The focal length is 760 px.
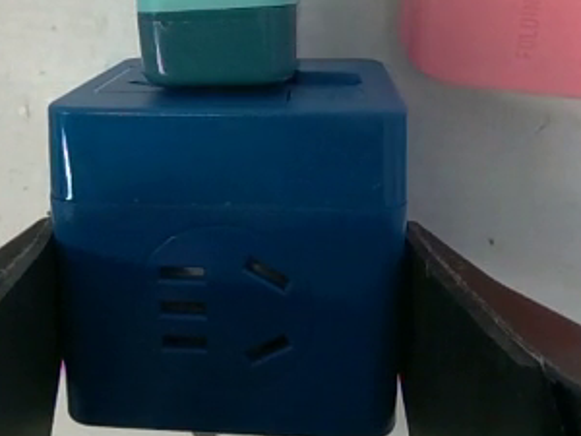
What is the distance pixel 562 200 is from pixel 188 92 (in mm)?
102

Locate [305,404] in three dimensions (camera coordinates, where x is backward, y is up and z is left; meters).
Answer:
(-0.132, -0.031, -0.002)

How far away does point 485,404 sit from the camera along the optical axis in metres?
0.093

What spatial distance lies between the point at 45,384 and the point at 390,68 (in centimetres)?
11.1

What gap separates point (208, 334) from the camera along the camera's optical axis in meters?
0.129

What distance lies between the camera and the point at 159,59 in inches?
4.85

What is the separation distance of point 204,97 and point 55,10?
106mm

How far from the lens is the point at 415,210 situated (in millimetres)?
198

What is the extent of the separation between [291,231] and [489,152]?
84mm

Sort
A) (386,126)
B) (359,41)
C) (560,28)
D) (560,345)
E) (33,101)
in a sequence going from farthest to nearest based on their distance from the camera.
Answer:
(33,101) > (359,41) > (560,28) > (386,126) > (560,345)

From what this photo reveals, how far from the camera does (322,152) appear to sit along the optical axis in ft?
0.385

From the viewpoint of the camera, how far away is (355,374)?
5.13 inches

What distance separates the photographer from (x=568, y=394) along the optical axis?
7.1cm

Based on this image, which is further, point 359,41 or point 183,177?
point 359,41

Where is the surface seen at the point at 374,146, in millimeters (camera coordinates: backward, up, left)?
(-117, 11, -13)

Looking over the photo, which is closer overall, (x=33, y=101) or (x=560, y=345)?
(x=560, y=345)

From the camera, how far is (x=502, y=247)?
194 millimetres

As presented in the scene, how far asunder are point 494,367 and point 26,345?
67mm

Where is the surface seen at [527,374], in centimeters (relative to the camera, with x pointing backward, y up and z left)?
(-8.0, -1.6, -2.4)

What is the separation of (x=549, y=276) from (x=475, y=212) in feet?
0.077

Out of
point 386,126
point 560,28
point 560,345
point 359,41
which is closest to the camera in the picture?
point 560,345

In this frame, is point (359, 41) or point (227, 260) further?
point (359, 41)

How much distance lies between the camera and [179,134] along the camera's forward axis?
117mm
